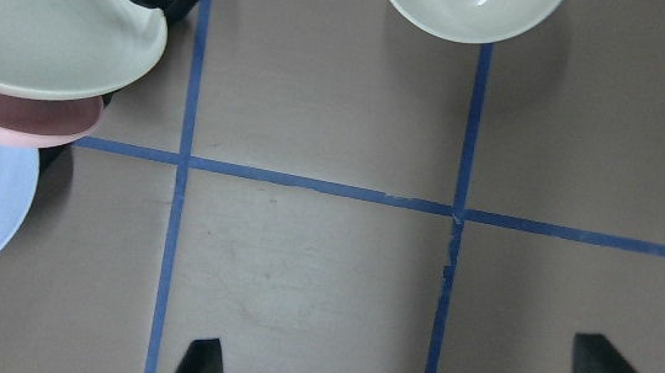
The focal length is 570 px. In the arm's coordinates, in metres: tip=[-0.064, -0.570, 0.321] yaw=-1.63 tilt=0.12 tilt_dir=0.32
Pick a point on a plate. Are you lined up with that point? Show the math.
Plate: at (43, 31)
Spot straight below the gripper: (384, 209)
Offset right in the picture ≈ -0.244 m
Offset up in the picture ≈ 0.142 m
Picture right, in the arm's axes = (cos(yaw), sin(yaw)) = (cos(-1.63), sin(-1.63)) = (-0.059, -0.998)
Picture up, in the arm's axes = (-sin(yaw), cos(yaw)) = (0.998, -0.059)
Move = offset right × picture right + offset up × picture up = -0.244 × (-0.059, -0.998) + 0.142 × (0.998, -0.059) = (0.156, 0.235) m
New position = tip + move = (-0.064, -0.570) + (0.156, 0.235) = (0.092, -0.335) m
Distance to move = √(0.156² + 0.235²) = 0.282 m
Lined up (within 0.02 m)? 0.282 ≥ 0.02, so no
